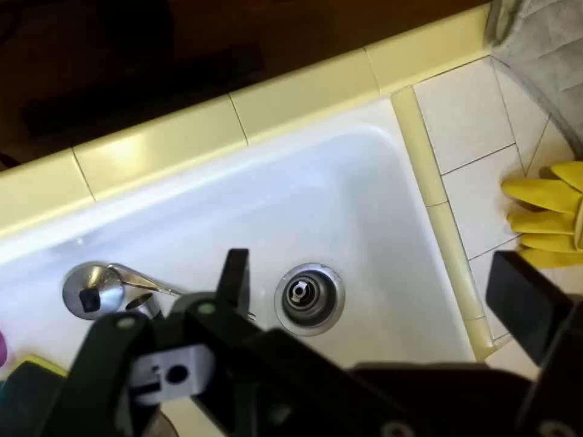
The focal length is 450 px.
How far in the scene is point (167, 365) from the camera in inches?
4.38

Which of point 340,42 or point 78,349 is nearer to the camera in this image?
point 78,349

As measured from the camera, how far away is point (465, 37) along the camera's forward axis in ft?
1.607

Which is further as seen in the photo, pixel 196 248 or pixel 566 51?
pixel 196 248

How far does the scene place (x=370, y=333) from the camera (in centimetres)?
70.0

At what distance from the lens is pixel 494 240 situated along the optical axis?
540mm

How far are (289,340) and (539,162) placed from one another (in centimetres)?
53.9

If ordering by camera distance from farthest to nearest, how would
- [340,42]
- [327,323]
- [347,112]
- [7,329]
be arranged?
[340,42], [327,323], [7,329], [347,112]

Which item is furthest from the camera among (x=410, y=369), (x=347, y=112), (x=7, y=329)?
(x=7, y=329)

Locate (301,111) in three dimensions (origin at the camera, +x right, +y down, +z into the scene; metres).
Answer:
(0.010, -0.108, 0.448)

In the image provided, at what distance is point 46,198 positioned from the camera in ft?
1.286

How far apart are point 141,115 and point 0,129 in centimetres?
37.2

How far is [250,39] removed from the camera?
128.7 centimetres

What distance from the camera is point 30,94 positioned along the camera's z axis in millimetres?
1192

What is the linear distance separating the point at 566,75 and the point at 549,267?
0.722ft

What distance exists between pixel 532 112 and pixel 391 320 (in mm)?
351

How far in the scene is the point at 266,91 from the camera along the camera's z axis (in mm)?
439

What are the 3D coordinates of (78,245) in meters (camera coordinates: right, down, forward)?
(-0.274, 0.035, 0.568)

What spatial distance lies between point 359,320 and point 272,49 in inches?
35.76

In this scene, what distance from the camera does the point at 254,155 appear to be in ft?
1.455

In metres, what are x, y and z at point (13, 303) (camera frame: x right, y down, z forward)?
(-0.354, 0.108, 0.560)

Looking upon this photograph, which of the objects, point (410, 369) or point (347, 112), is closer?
point (410, 369)

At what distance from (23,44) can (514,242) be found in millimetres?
1271
